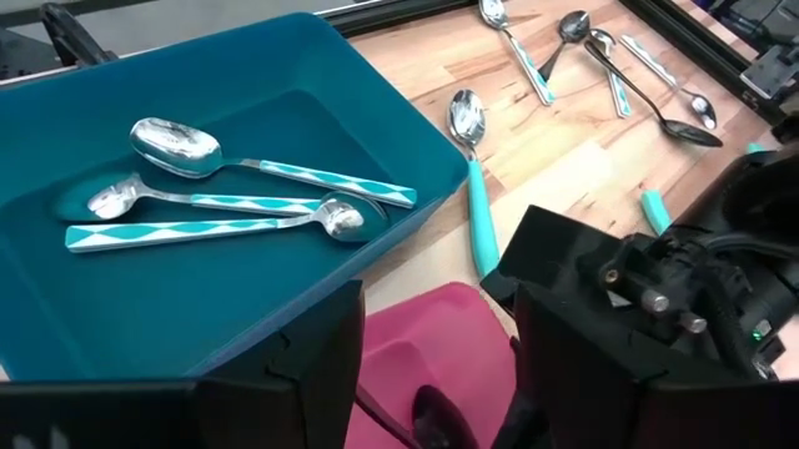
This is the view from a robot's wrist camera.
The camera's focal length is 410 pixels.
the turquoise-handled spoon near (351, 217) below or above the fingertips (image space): above
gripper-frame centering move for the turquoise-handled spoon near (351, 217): left by 4.8 centimeters, down by 3.7 centimeters
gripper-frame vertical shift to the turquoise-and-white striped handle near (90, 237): down by 3.2 centimeters
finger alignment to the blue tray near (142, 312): left by 16.6 centimeters, down by 7.4 centimeters
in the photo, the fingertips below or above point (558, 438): above
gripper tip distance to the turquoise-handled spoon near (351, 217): 19.1 centimeters
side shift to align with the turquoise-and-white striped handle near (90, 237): left by 19.9 centimeters
